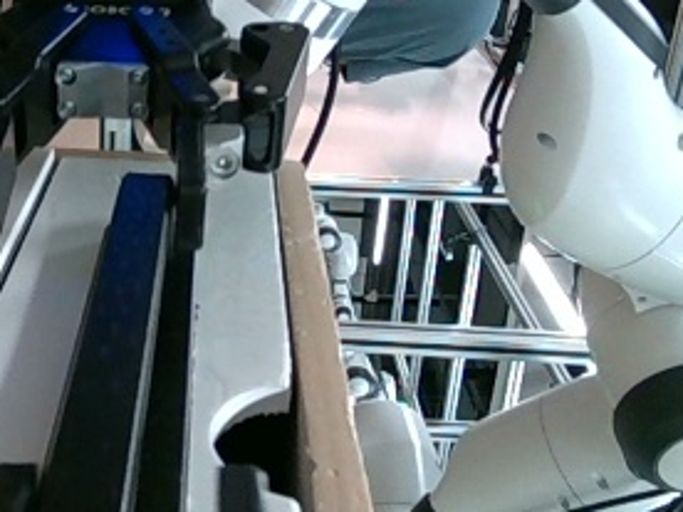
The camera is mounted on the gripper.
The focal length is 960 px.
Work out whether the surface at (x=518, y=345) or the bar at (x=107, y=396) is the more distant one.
The surface at (x=518, y=345)
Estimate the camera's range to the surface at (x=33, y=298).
26.2 cm
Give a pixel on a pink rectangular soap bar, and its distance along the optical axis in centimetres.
I don't see any pink rectangular soap bar in this image.
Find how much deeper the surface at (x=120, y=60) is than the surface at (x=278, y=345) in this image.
5.9 cm
